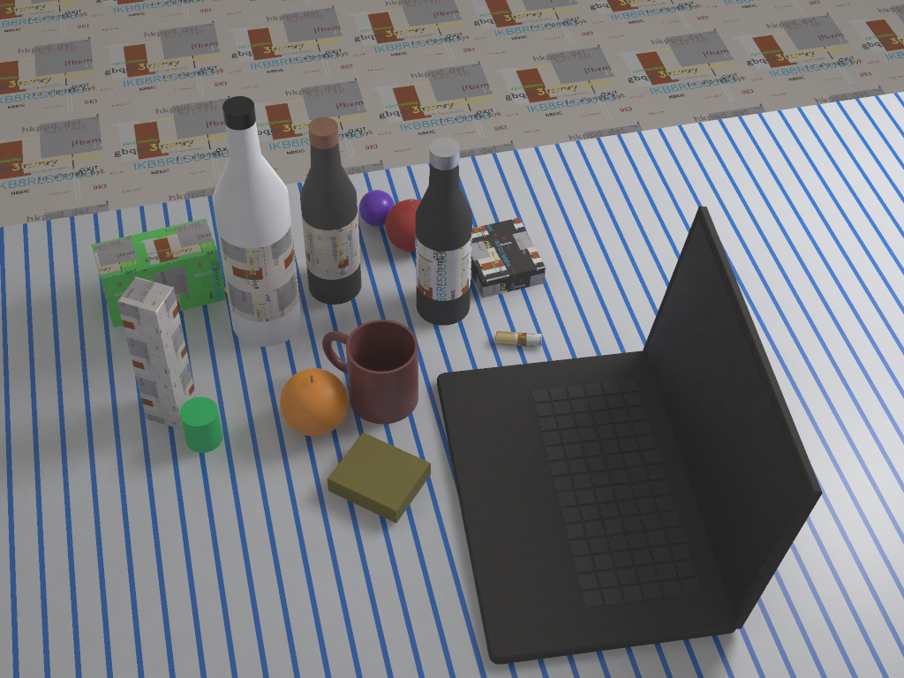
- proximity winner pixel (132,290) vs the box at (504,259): pixel (132,290)
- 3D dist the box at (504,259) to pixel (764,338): 0.30 m
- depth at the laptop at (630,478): 1.37 m
